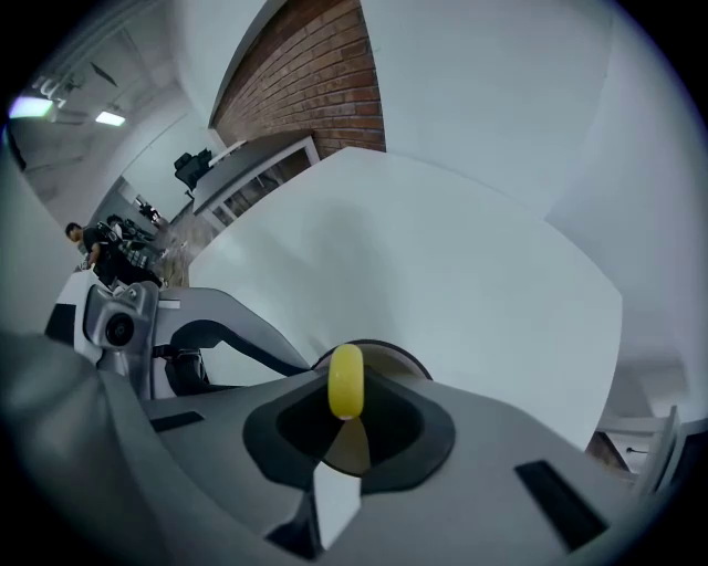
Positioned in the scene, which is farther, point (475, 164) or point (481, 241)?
point (475, 164)

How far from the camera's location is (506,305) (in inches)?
6.30

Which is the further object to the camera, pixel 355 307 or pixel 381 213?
pixel 381 213

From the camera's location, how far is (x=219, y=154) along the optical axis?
1592mm

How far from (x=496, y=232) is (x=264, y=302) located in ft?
1.211

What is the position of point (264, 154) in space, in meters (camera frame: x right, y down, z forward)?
(-0.489, -0.708, 0.714)

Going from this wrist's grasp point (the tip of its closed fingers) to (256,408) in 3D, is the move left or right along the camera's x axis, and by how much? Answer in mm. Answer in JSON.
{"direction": "left", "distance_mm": 32}

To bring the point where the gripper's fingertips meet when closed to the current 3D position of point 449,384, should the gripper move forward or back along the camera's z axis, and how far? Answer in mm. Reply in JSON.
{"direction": "forward", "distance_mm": 36}

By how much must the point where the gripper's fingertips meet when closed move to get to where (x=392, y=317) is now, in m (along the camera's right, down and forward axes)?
(0.050, -0.014, 0.082)

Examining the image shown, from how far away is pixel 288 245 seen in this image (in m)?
0.281

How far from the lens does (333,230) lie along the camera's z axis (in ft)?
0.897

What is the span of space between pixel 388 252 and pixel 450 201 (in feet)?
0.512

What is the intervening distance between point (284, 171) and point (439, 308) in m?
2.013

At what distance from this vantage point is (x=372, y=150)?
401 mm

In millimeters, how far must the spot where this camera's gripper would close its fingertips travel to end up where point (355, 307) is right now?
101

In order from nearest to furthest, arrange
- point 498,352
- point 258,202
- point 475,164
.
point 498,352
point 475,164
point 258,202

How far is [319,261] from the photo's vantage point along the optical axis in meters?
0.249

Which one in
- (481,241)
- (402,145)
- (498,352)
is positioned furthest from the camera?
(402,145)

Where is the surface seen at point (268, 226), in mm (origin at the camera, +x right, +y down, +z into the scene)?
(-184, -124, 324)

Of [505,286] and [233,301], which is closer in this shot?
[233,301]

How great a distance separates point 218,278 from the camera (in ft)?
0.953

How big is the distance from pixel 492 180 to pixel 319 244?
1.151 ft

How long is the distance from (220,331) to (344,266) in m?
0.172

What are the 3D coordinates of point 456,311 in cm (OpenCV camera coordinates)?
(11.7, 3.1, 17.5)

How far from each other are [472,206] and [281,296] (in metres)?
0.346

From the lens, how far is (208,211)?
64.9 centimetres

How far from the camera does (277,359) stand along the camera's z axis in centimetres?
9.7
